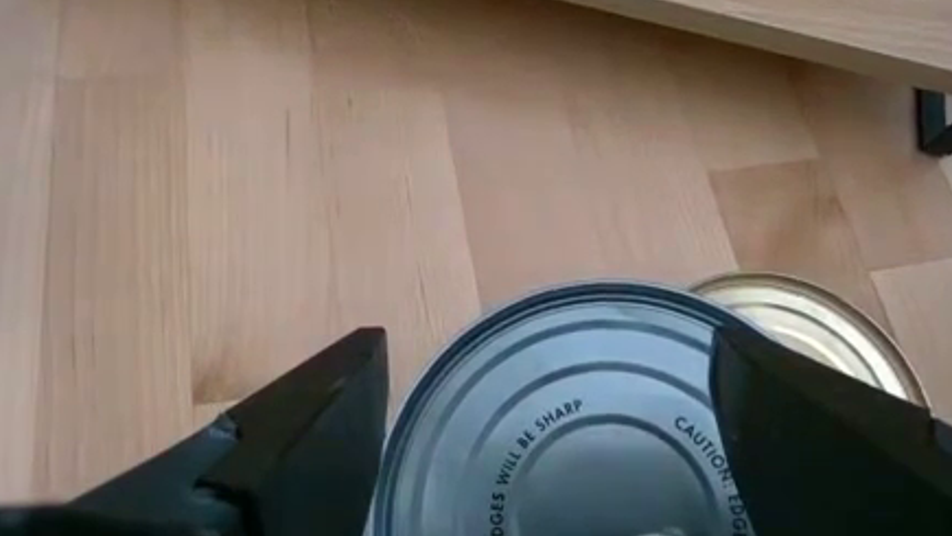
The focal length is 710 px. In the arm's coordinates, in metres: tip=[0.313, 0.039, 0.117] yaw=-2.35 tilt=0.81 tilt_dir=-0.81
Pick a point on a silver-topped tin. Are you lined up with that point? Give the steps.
Silver-topped tin: at (583, 480)
Where the gripper would land, going straight down: (531, 400)
Offset right in the image ≈ 0.009 m
Offset up in the image ≈ -0.015 m
Image right, in the arm's axes = (cos(yaw), sin(yaw)) = (cos(-2.35), sin(-2.35)) = (-0.703, -0.711)
Image up, in the arm's axes = (-sin(yaw), cos(yaw)) = (0.711, -0.703)
Move = offset right · image right + offset up · image up = 0.009 · (-0.703, -0.711) + (-0.015) · (0.711, -0.703) = (-0.017, 0.004) m
Target = tip + move = (0.313, 0.039) + (-0.017, 0.004) = (0.296, 0.043) m
Distance to move = √((-0.017)² + 0.004²) = 0.017 m
Lined up (within 0.02 m)? 0.017 < 0.02, so yes
